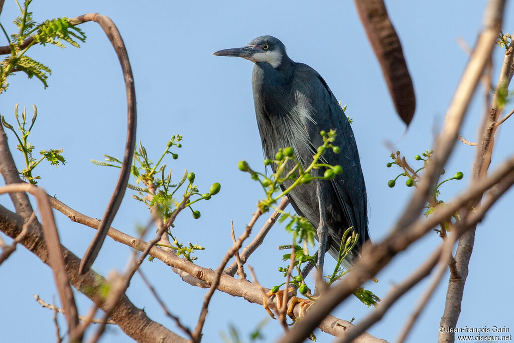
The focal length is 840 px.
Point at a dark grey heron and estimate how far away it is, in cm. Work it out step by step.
Pixel: (300, 130)
Endpoints: (261, 37), (358, 255)
Size in pixels = sqrt((358 - 261)^2 + (255 - 37)^2) = 239 px
Actual size ≈ 46.0 cm
Depth = focal length * actual size / size in pixels = 840 * 46.0 / 239 = 161.7 cm
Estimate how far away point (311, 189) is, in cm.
161.7
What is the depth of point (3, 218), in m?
1.00
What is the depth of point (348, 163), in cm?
165.6
